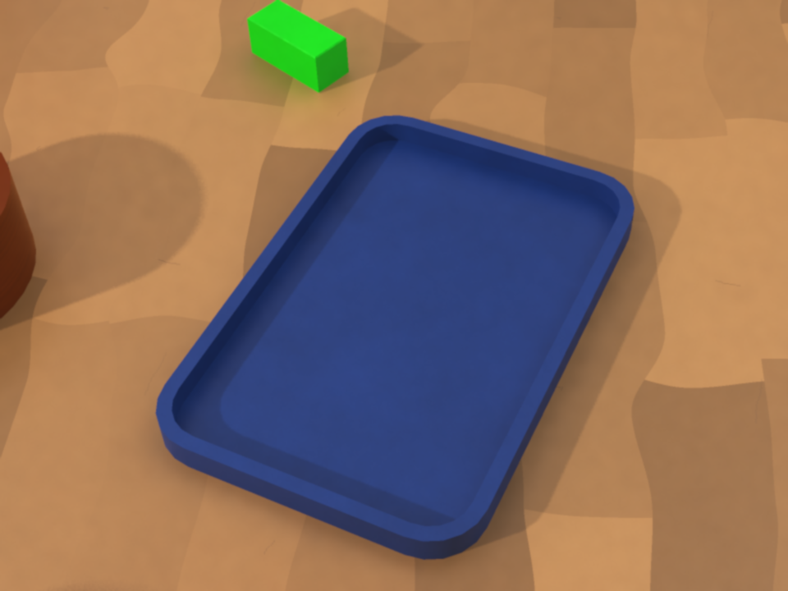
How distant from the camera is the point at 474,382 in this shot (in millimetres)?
560

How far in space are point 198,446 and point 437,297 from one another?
0.441 feet

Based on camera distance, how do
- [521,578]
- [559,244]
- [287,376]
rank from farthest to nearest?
[559,244] → [287,376] → [521,578]

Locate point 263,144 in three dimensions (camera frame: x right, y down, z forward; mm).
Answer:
(-68, -79, 671)

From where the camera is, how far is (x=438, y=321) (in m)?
0.584

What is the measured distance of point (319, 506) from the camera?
512mm

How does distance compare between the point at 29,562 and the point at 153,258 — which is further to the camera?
the point at 153,258

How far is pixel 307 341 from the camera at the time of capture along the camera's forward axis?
0.579 meters

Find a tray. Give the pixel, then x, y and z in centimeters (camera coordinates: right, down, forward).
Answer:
(400, 334), at (0.3, 1.8, 58.0)

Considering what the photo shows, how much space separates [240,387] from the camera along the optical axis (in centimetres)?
56.3

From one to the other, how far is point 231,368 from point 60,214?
0.459ft

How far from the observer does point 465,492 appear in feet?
1.717

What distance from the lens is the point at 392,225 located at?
62.5cm

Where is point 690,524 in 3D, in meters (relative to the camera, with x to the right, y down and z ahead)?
(0.119, 0.092, 0.514)

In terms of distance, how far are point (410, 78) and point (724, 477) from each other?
29.1 centimetres

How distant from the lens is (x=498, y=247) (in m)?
0.613

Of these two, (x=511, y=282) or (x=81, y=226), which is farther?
(x=81, y=226)

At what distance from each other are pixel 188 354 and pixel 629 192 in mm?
225
